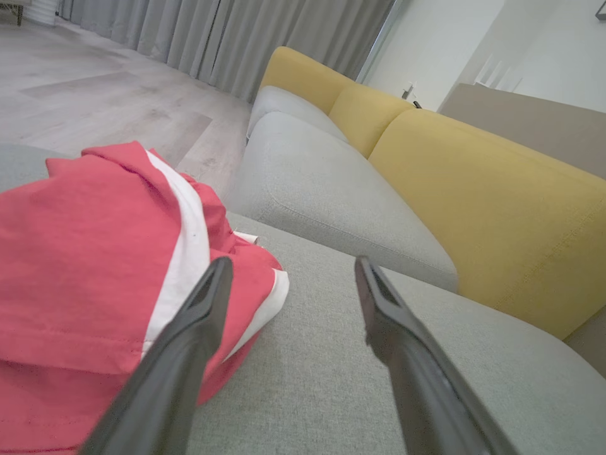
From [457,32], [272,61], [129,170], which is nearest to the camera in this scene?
[129,170]

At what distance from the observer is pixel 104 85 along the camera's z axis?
5.717ft

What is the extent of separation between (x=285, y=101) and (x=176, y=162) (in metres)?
0.92

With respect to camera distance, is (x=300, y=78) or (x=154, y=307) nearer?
(x=154, y=307)

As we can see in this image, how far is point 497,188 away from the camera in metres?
0.85

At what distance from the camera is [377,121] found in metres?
1.70

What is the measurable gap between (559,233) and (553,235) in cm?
1.2

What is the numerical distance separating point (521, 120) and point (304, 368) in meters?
1.45

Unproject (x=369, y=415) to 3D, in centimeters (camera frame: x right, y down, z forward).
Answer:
(5.0, 14.2, 22.6)

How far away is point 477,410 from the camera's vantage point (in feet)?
0.20

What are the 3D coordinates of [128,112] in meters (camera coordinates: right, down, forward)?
(-0.895, -0.589, 1.564)

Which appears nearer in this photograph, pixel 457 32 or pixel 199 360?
pixel 199 360

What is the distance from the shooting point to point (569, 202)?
682mm

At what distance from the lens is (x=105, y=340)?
151 mm

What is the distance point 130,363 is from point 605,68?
1893mm

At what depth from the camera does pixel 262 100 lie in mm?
1985

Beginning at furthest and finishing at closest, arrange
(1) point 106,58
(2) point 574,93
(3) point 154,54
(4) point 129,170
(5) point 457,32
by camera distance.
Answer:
(3) point 154,54
(1) point 106,58
(5) point 457,32
(2) point 574,93
(4) point 129,170

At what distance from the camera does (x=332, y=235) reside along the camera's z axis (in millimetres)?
645

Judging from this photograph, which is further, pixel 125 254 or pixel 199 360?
pixel 125 254

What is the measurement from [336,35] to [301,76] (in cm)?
92.3

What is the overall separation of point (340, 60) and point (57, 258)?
365.1cm

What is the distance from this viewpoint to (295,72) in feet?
8.75

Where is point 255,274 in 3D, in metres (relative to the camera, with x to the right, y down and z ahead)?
(-0.031, 0.031, 0.199)
